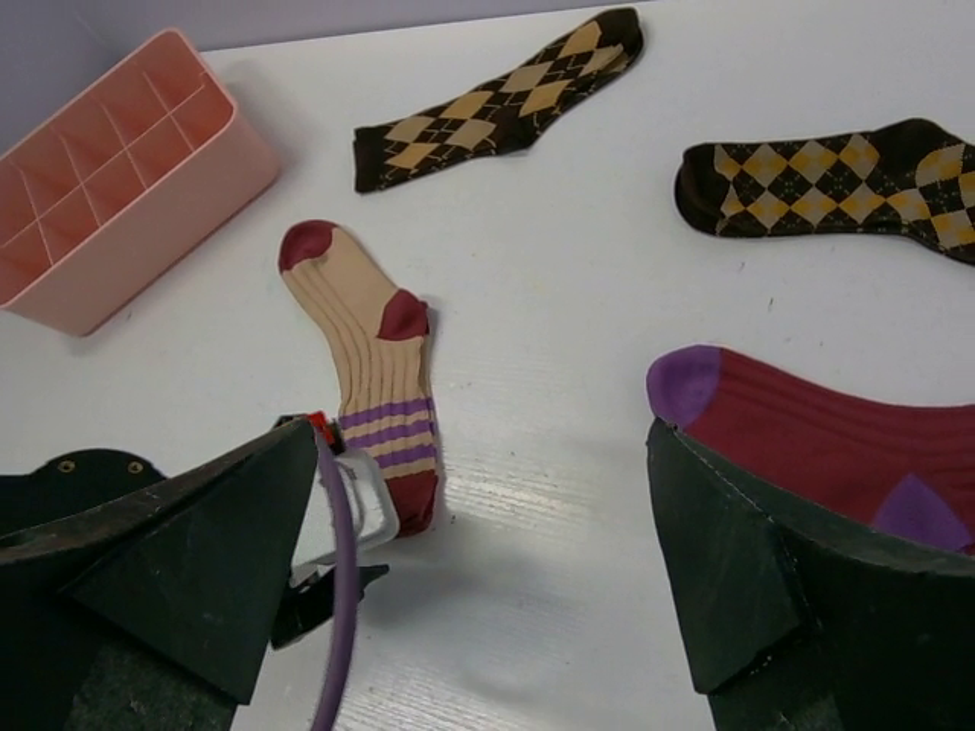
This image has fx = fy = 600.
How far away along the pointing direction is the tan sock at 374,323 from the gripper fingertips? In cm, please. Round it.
I'd say 27 cm.
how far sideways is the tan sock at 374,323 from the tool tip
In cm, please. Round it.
It's 10 cm to the left.
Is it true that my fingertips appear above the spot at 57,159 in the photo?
No.
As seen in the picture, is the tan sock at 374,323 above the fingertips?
Yes.
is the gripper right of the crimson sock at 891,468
no
